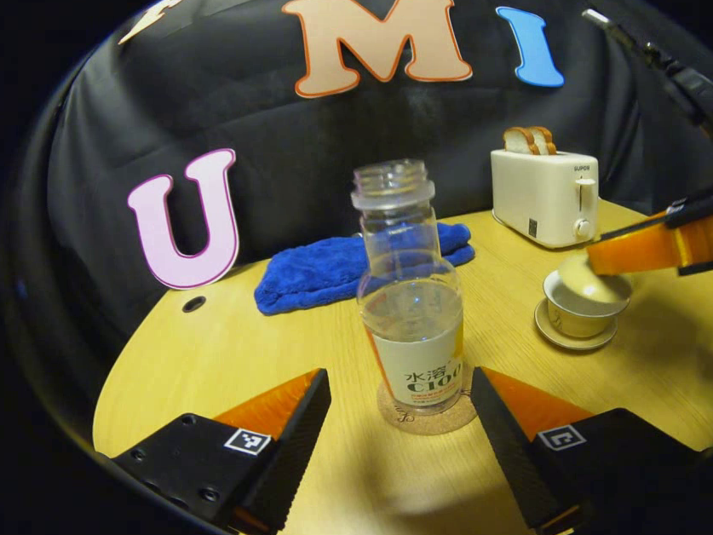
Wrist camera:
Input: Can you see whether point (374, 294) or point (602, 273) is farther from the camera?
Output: Point (602, 273).
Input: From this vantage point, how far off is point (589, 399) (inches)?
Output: 5.0 inches.
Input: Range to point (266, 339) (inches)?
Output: 12.7 inches.
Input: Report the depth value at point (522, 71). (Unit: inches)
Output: 13.9 inches.
